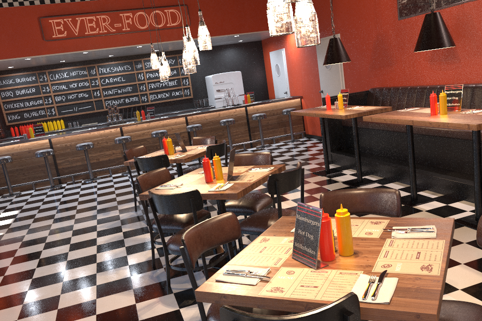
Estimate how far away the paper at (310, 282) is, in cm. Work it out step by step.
Edges: (259, 294), (361, 271)
Real size ≈ 42.3 cm
Size in the image = √((361 − 259)² + (294 − 271)²) = 105 px
Focal length ≈ 460 px
Depth = focal length × real size / size in the image = 460 × 42.3 / 105 = 185.3 cm
